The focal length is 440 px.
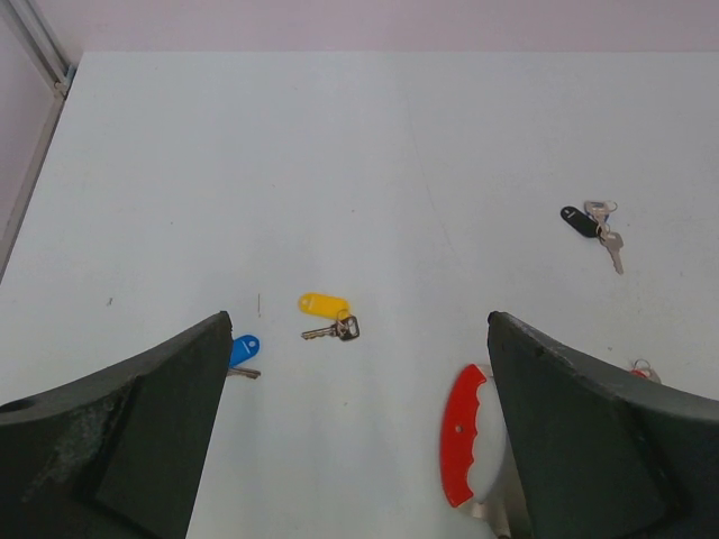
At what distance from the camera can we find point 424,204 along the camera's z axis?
487 mm

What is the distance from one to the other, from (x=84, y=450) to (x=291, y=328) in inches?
13.26

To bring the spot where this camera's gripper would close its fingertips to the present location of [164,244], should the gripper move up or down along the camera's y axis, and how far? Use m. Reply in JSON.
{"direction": "up", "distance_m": 0.047}

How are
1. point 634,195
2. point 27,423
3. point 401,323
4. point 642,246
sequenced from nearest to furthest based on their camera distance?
1. point 27,423
2. point 401,323
3. point 642,246
4. point 634,195

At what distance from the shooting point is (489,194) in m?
0.500

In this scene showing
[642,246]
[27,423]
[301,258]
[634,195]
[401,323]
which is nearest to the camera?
[27,423]

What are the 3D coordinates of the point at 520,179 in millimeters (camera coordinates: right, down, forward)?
(184, -110, 514)

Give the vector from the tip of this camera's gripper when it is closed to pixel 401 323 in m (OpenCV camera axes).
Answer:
(0.038, 0.031, 0.267)

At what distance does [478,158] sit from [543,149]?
8.7cm

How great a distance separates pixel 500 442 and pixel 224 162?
40.7 centimetres

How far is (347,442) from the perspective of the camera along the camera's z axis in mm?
361

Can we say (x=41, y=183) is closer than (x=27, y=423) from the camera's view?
No

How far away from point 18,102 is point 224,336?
58.2 centimetres

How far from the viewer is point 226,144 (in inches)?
20.22

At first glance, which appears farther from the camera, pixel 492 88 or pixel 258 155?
pixel 492 88

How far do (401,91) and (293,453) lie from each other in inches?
18.01

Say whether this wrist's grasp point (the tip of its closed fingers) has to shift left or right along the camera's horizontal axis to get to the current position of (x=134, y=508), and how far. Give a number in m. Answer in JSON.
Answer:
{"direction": "left", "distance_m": 0.044}

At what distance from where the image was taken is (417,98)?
1.878 feet

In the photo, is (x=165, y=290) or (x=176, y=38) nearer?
(x=165, y=290)

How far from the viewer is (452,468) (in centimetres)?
35.3

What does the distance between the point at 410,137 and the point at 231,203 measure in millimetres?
228

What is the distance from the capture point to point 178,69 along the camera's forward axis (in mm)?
574

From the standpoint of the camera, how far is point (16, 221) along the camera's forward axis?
0.471 meters

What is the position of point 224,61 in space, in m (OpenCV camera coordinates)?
(-0.188, -0.285, 0.587)

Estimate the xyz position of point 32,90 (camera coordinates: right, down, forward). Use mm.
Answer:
(-419, -230, 549)

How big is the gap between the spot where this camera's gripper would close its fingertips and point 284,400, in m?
0.252

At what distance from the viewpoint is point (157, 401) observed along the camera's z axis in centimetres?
9.6
